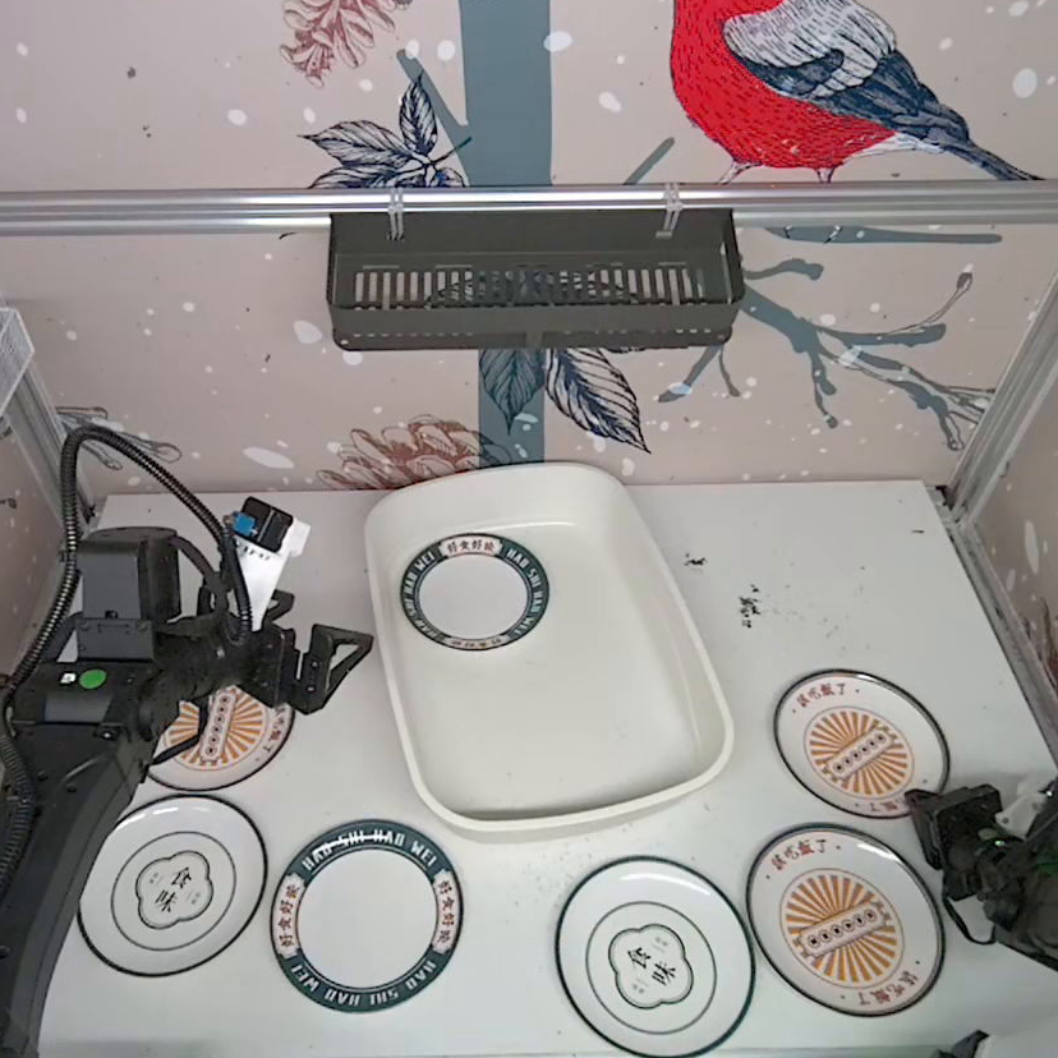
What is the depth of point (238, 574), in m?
0.660
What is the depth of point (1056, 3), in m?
0.826
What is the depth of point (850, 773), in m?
0.973
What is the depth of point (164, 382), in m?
1.140
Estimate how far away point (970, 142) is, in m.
0.919
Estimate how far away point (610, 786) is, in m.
0.950
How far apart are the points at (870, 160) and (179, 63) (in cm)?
68.4
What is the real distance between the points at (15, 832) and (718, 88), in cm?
87.0
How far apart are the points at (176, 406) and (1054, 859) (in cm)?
103.3
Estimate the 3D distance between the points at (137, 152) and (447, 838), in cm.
74.6
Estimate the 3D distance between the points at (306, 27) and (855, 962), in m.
0.992
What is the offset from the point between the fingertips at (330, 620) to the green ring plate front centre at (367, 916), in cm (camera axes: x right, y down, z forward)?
2.1, 28.5, 9.0
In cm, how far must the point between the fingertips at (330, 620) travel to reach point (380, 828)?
25.7
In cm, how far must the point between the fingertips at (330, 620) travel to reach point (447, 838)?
27.3
